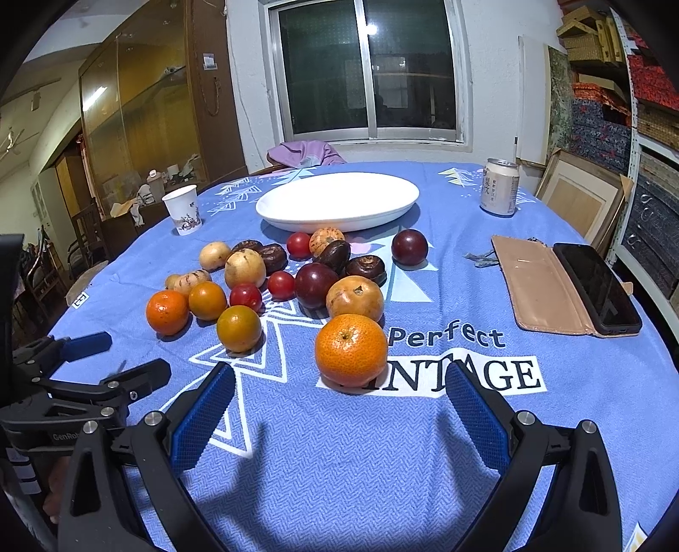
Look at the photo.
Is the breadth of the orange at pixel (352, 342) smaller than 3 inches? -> yes
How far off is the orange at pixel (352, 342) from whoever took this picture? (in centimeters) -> 15.0 centimeters
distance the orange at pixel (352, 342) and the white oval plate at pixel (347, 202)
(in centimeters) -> 33.0 centimeters
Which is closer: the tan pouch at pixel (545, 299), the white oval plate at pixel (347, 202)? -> the tan pouch
